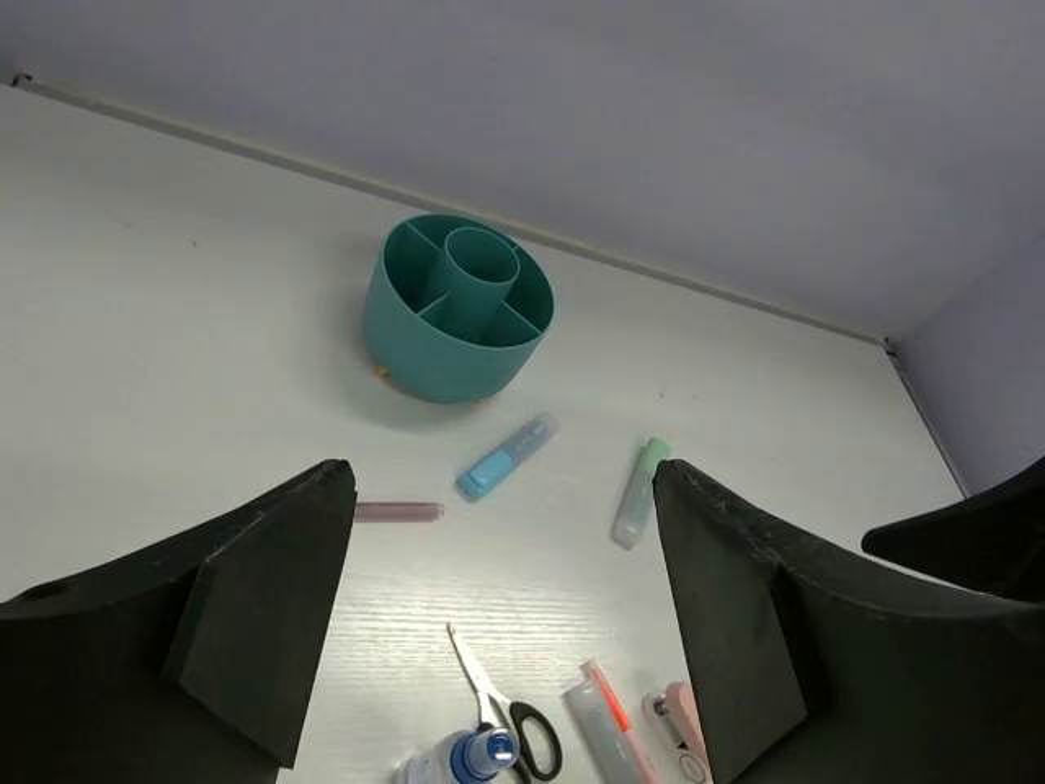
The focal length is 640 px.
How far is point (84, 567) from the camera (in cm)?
36.9
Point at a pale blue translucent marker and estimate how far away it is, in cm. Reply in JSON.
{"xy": [534, 433], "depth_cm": 57.1}
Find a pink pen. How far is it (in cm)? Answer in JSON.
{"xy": [382, 510], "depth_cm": 47.0}
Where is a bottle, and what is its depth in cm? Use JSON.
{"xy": [469, 755], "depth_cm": 30.1}
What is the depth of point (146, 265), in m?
0.506
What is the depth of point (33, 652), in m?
0.054
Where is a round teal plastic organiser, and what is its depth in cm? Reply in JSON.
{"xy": [459, 309], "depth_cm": 50.0}
